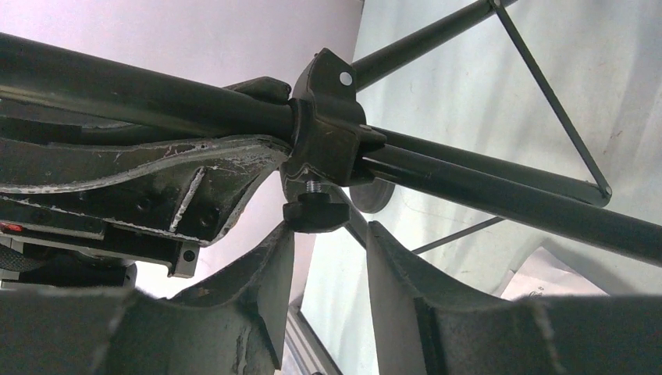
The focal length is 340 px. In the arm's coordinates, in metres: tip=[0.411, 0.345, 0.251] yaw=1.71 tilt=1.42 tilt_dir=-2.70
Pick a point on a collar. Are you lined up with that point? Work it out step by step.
Collar: at (328, 129)
Spot straight below the gripper: (606, 257)
Offset right in the picture ≈ 0.035 m, ignoring height (the point only appears left of the landing spot because of the viewpoint)
Offset up in the picture ≈ 0.026 m
Picture right, in the arm's axes = (cos(yaw), sin(yaw)) = (cos(1.71), sin(1.71)) = (-0.139, 0.990)
Picture up, in the arm's axes = (-sin(yaw), cos(yaw)) = (-0.990, -0.139)
Move = offset right × picture right + offset up × picture up = 0.035 × (-0.139, 0.990) + 0.026 × (-0.990, -0.139) = (-0.031, 0.031) m
Target = tip + move = (0.411, 0.345) + (-0.031, 0.031) = (0.380, 0.376) m
Length of the move = √((-0.031)² + 0.031²) = 0.044 m
Lined up (within 0.02 m)? 0.044 ≥ 0.02, so no
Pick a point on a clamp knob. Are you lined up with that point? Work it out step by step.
Clamp knob: at (314, 212)
Spot straight below the gripper: (606, 257)
Offset right in the picture ≈ 0.011 m, ignoring height (the point only appears left of the landing spot because of the viewpoint)
Offset up in the picture ≈ 0.001 m
Picture right, in the arm's axes = (cos(yaw), sin(yaw)) = (cos(1.71), sin(1.71)) = (-0.139, 0.990)
Picture up, in the arm's axes = (-sin(yaw), cos(yaw)) = (-0.990, -0.139)
Move = offset right × picture right + offset up × picture up = 0.011 × (-0.139, 0.990) + 0.001 × (-0.990, -0.139) = (-0.003, 0.011) m
Target = tip + move = (0.411, 0.345) + (-0.003, 0.011) = (0.408, 0.356) m
Length of the move = √((-0.003)² + 0.011²) = 0.011 m
Lined up (within 0.02 m)? 0.011 < 0.02, so yes
